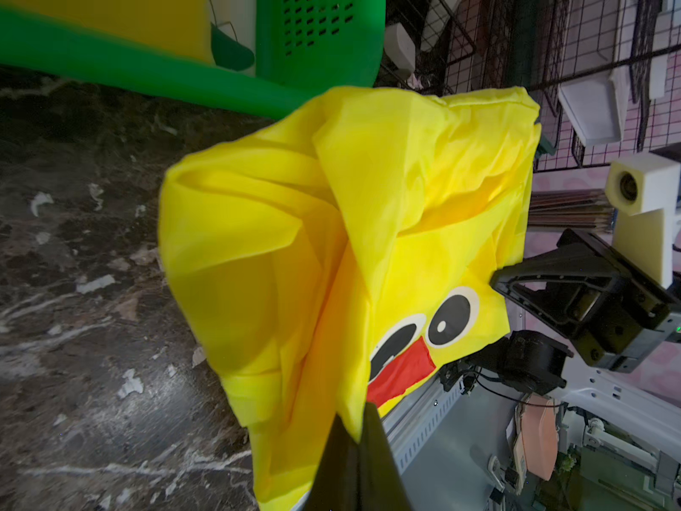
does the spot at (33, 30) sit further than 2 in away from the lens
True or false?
true
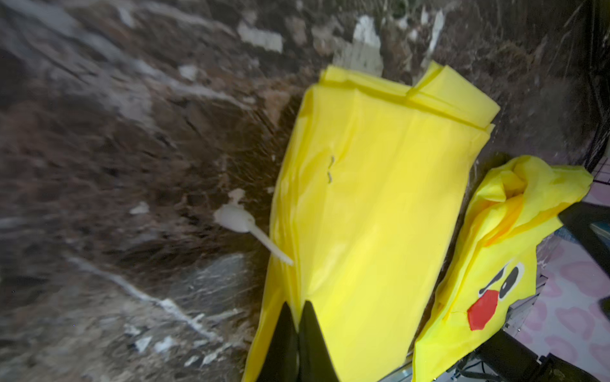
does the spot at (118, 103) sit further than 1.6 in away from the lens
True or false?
true
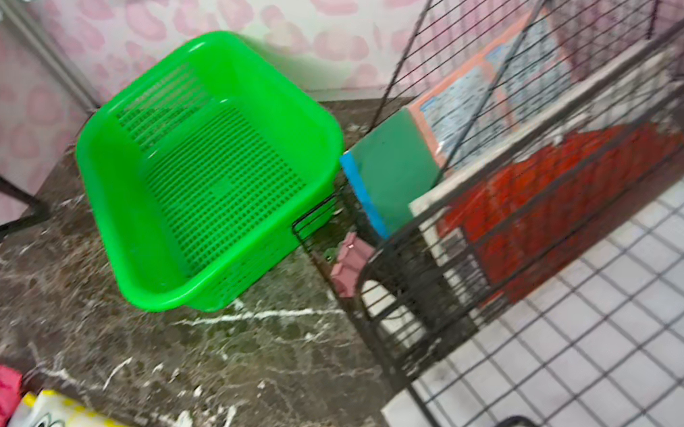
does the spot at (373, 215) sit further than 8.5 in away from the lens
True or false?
true
